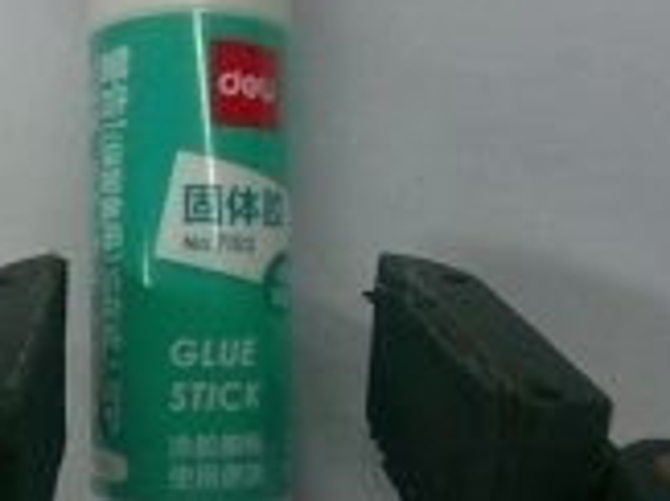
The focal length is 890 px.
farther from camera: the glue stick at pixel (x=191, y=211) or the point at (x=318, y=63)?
The point at (x=318, y=63)

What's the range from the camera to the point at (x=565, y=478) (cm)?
Roughly 7.5 centimeters

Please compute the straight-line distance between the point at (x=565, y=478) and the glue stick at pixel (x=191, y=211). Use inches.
Roughly 1.9 inches

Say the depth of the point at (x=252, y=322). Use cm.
Roughly 10.2 centimeters

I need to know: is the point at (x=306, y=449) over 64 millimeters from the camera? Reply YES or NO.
YES

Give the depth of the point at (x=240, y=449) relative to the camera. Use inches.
Roughly 4.0 inches

